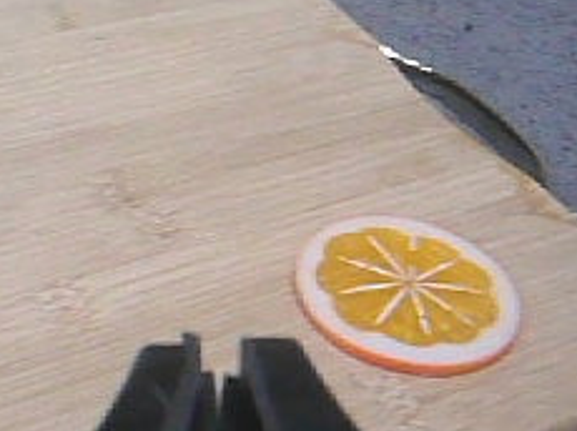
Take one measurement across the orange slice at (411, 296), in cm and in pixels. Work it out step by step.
Real size ≈ 5.7 cm
Edges: (298, 268), (517, 323)
Size in pixels = √((517 - 298)² + (323 - 268)²) = 226 px
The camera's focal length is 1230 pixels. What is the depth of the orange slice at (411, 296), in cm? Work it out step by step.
Distance from the camera = focal length · real size / size in pixels = 1230 · 5.7 / 226 = 31.0 cm
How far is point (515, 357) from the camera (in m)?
0.31
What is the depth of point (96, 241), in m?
0.33
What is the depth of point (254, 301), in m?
0.32
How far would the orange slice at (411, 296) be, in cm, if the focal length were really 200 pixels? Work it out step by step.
Distance from the camera = focal length · real size / size in pixels = 200 · 5.7 / 226 = 5.0 cm
